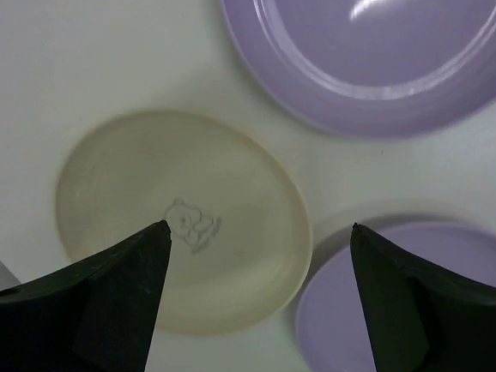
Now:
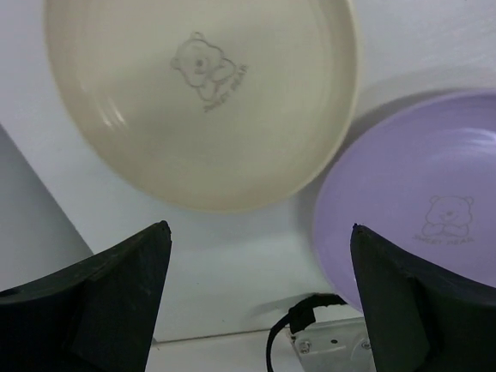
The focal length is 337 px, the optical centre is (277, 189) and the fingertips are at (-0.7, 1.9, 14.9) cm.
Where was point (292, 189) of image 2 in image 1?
[271, 313]
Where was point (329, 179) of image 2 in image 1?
[304, 297]
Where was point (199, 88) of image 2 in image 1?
[185, 237]
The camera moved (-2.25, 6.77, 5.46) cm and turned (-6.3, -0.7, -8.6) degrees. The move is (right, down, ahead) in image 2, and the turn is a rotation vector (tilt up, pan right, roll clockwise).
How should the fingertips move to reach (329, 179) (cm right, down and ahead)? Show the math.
Same point in image 1: (304, 297)
Lens distortion: small
Corrected for the turn = (304, 297) rotated by (6.3, 0.7, 8.6) degrees = (294, 261)
Parallax in y = 261 - 179 = 82 px
Pixels from centre = 261 - 189 = 72 px
Depth = (focal length * move down - pixels from centre * move ahead) / parallax = (337 * 6.77 - 72 * 5.46) / 82 = (2281.49 - 393.12) / 82 = 1888.37 / 82 = 23.0 cm
Right of the camera = (x - centre x) * depth / focal length = (329 - 277) * 23.0 / 337 = 3.5 cm
Down from the camera = (y - centre y) * depth / focal length = (179 - 189) * 23.0 / 337 = -0.7 cm
Offset = (right, down, depth) - fingertips = (3.5, -0.7, 23.0) - (-0.7, 1.9, 14.9) = (4.2, -2.6, 8.1) cm
Between the fingers? no
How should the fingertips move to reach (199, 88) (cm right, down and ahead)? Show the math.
Same point in image 1: (185, 237)
Lens distortion: small
Corrected for the turn = (185, 237) rotated by (6.3, 0.7, 8.6) degrees = (187, 186)
Parallax in y = 186 - 88 = 98 px
Pixels from centre = 186 - 189 = -3 px
Depth = (focal length * move down - pixels from centre * move ahead) / parallax = (337 * 6.77 - (-3) * 5.46) / 98 = (2281.49 - (-16.38)) / 98 = 2297.87 / 98 = 23.4 cm
Right of the camera = (x - centre x) * depth / focal length = (199 - 277) * 23.4 / 337 = -5.4 cm
Down from the camera = (y - centre y) * depth / focal length = (88 - 189) * 23.4 / 337 = -7.0 cm
Offset = (right, down, depth) - fingertips = (-5.4, -7.0, 23.4) - (-0.7, 1.9, 14.9) = (-4.7, -8.9, 8.5) cm
Between the fingers? no
